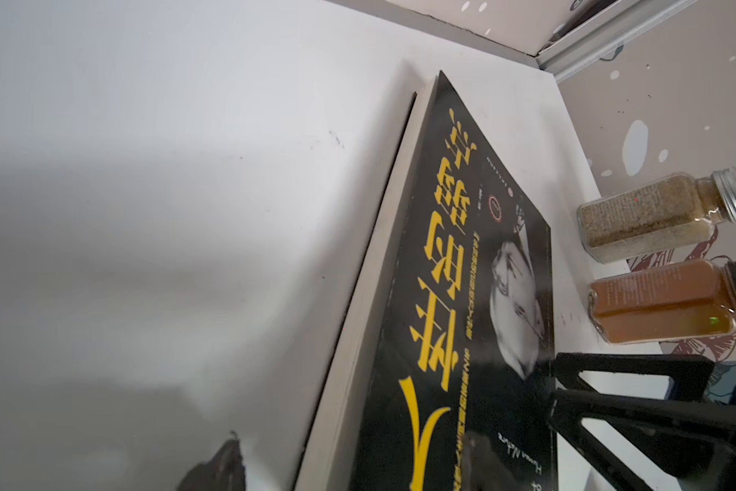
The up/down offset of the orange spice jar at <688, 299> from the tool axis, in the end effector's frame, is 68mm down.
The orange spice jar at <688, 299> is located 307mm from the end effector's fingertips.
